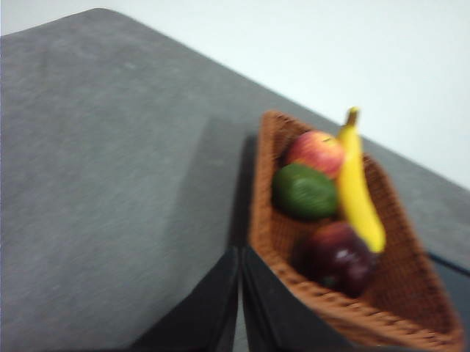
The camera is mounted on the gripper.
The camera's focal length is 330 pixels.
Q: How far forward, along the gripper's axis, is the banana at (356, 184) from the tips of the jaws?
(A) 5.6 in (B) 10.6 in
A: B
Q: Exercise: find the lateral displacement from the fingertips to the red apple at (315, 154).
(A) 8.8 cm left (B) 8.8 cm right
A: B
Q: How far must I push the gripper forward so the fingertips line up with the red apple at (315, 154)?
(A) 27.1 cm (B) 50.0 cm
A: A
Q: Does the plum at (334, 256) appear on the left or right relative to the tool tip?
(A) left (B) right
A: B
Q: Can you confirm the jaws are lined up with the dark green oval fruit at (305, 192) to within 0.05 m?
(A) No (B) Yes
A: A
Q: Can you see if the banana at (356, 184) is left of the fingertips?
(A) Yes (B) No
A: B
